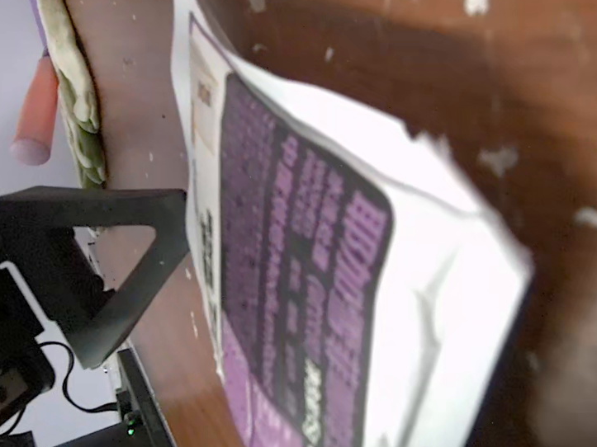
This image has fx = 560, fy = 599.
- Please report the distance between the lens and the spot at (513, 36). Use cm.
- about 6.1 cm
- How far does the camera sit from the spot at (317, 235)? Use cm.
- about 9.1 cm
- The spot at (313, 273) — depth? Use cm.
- about 9.3 cm
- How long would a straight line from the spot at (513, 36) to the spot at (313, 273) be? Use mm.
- about 47 mm
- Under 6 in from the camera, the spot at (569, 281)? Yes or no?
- yes
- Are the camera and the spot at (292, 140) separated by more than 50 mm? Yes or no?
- yes
